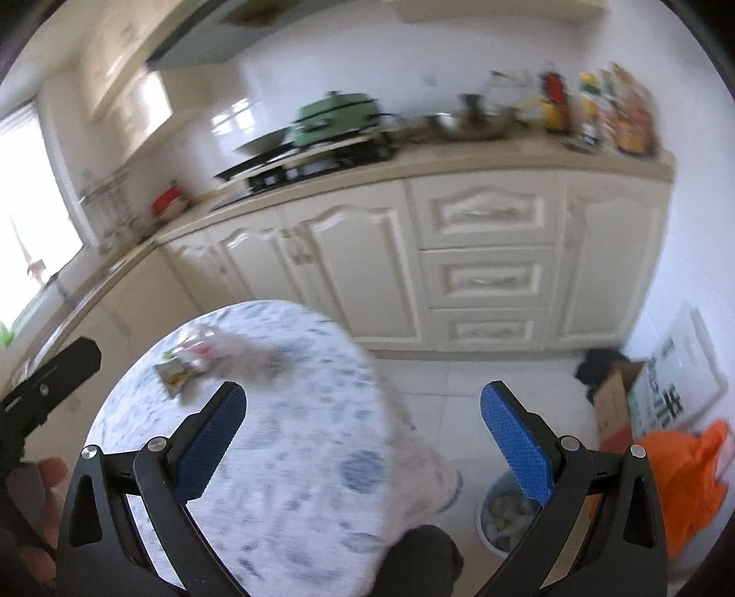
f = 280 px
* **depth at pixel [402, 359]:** 113.5 cm.
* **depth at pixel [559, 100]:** 58.2 cm.
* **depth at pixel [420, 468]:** 21.8 cm.
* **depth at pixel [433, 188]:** 63.7 cm.
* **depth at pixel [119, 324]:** 90.2 cm.
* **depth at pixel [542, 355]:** 92.9 cm.
